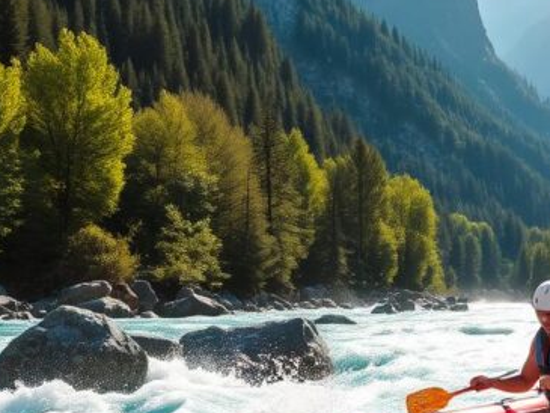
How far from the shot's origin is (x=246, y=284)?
43.3m

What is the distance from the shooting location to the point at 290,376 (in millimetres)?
15187

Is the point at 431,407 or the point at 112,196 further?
the point at 112,196

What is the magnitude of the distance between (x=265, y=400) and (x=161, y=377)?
2.21 m

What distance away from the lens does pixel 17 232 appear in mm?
34838

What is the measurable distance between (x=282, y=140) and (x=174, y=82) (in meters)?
24.0

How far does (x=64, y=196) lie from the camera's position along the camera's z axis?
119 feet

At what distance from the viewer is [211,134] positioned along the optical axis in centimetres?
4764

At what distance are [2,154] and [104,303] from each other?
8.80 m

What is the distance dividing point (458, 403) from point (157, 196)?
28.6 meters

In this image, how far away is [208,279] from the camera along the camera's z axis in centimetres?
4023

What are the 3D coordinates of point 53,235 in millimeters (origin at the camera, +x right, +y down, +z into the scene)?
(-9201, 1251, 34773)

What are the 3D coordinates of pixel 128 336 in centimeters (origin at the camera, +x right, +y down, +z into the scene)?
(-255, 229, 1451)

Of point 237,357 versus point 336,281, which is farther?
point 336,281

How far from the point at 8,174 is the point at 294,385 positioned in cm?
2145

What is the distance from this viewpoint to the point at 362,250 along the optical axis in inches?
2375

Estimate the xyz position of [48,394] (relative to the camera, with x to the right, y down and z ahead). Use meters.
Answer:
(-3.40, 2.84, 12.54)

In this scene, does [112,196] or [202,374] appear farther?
[112,196]

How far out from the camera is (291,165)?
54571 millimetres

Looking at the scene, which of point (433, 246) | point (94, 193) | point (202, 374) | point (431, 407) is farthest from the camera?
point (433, 246)

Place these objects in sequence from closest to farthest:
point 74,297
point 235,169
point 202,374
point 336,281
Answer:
point 202,374 → point 74,297 → point 235,169 → point 336,281

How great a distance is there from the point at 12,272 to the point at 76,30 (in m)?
40.0

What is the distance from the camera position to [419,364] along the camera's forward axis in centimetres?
1755
